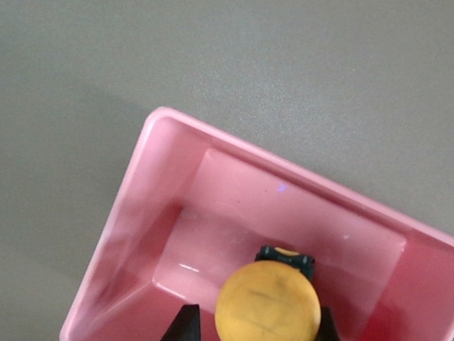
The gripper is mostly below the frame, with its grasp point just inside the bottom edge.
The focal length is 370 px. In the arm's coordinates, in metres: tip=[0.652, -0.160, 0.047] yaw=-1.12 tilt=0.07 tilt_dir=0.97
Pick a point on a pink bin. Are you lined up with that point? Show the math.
Pink bin: pixel (134, 207)
Going straight down, the gripper lands at: (258, 327)
Gap right in the picture ≈ -0.050 m
Gap up in the picture ≈ 0.055 m
Picture right, in the arm's axes = (cos(yaw), sin(yaw)) = (cos(-1.12), sin(-1.12)) = (0.436, -0.900)
Picture up, in the arm's axes = (-sin(yaw), cos(yaw)) = (0.900, 0.436)
Move = gap right * picture right + gap up * picture up = -0.050 * (0.436, -0.900) + 0.055 * (0.900, 0.436) = (0.028, 0.069) m
Target = tip + move = (0.652, -0.160) + (0.028, 0.069) = (0.680, -0.091) m
Distance to move = sqrt(0.028^2 + 0.069^2) = 0.074 m
Lined up (within 0.02 m)? 0.074 >= 0.02, so no
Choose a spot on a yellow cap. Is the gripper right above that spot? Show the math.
Yellow cap: pixel (266, 316)
Going straight down, the gripper lands at: (258, 327)
Gap right in the picture ≈ 0.006 m
Gap up in the picture ≈ 0.014 m
Picture right, in the arm's axes = (cos(yaw), sin(yaw)) = (cos(-1.12), sin(-1.12)) = (0.436, -0.900)
Picture up, in the arm's axes = (-sin(yaw), cos(yaw)) = (0.900, 0.436)
Move = gap right * picture right + gap up * picture up = 0.006 * (0.436, -0.900) + 0.014 * (0.900, 0.436) = (0.015, 0.001) m
Target = tip + move = (0.652, -0.160) + (0.015, 0.001) = (0.667, -0.159) m
Distance to move = sqrt(0.015^2 + 0.001^2) = 0.015 m
Lined up (within 0.02 m)? 0.015 < 0.02, so yes
